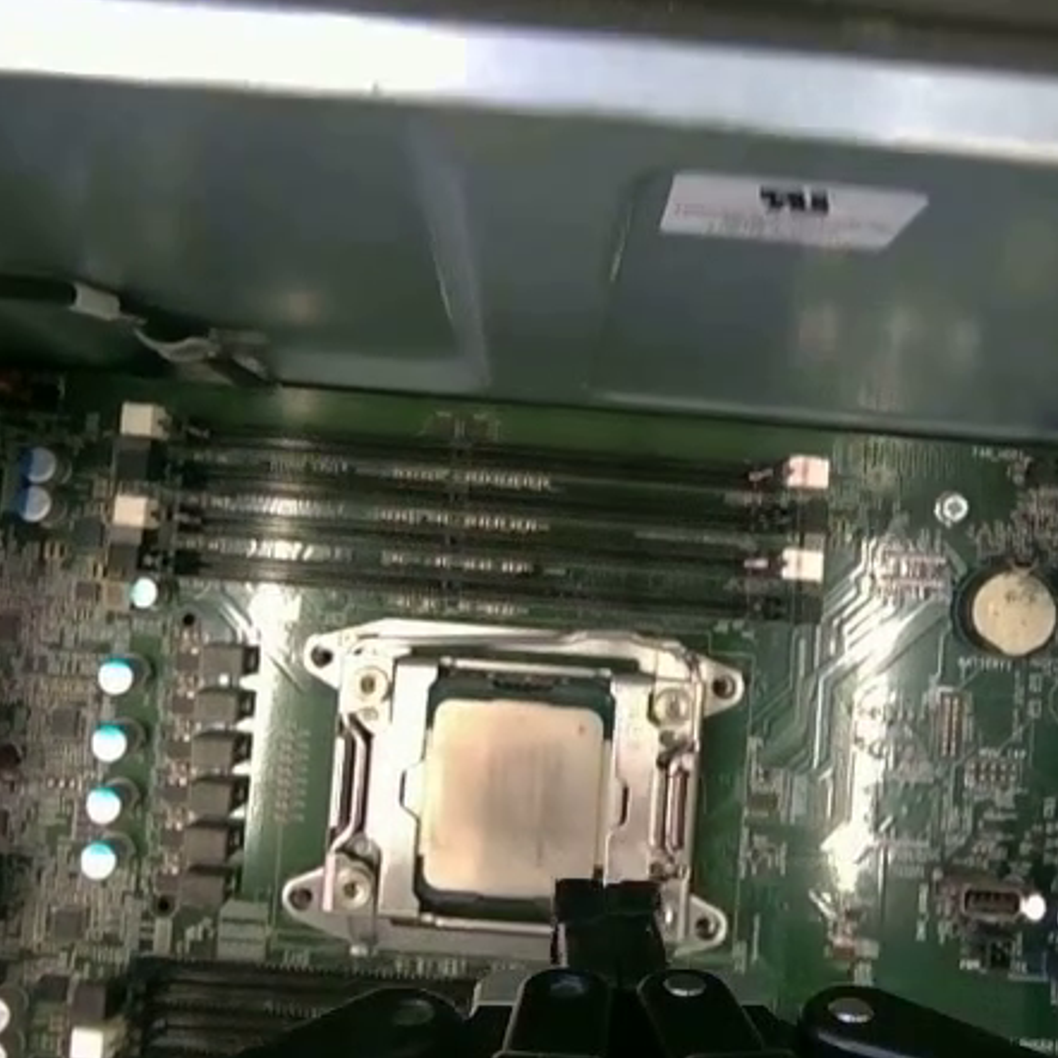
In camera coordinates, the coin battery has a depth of 0.221 m.
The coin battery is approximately 0.023 m in width.
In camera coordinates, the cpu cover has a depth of 0.215 m.
